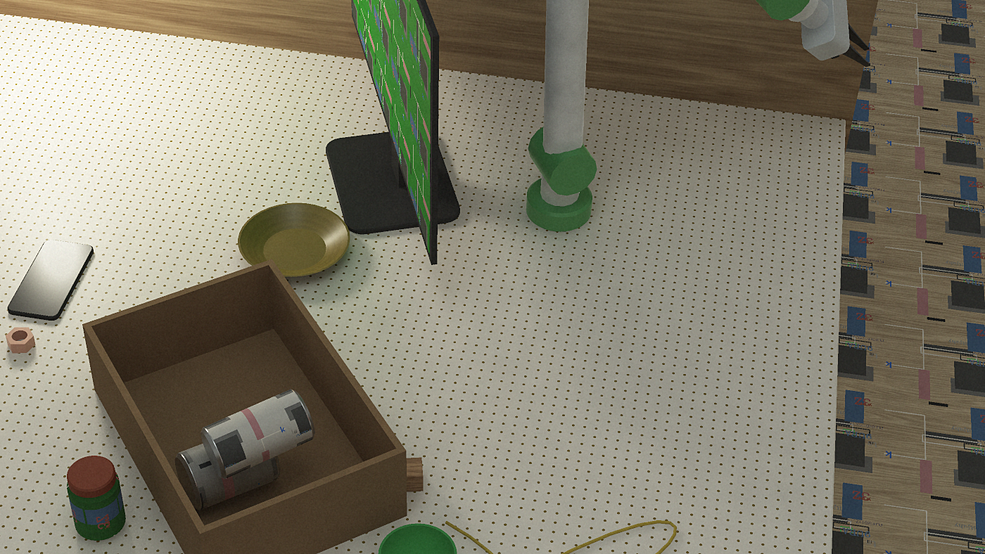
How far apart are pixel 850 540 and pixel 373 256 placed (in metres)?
1.26

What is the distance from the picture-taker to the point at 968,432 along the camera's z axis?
3436mm

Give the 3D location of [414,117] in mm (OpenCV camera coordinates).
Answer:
(-102, -209, 2245)

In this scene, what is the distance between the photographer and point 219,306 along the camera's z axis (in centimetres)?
224.8

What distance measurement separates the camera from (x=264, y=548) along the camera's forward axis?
1994mm

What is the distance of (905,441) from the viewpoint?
3413mm

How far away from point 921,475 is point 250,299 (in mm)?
1622

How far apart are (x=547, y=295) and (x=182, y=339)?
0.51 meters

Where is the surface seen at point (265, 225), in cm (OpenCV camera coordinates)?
(-32.6, -7.4, 246.6)

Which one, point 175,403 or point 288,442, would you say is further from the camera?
point 175,403

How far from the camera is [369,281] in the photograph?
2.40m

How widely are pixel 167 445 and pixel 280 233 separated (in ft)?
1.38

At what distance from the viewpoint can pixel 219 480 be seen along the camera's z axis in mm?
2055

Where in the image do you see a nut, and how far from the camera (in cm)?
(20,335), 229.7 cm

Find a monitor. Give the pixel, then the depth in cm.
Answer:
[411, 125], 228.3 cm

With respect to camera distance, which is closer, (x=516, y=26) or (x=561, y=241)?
(x=561, y=241)

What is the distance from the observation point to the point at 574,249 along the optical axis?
8.090 ft

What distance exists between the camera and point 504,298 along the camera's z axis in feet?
7.83

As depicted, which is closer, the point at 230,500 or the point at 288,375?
the point at 230,500
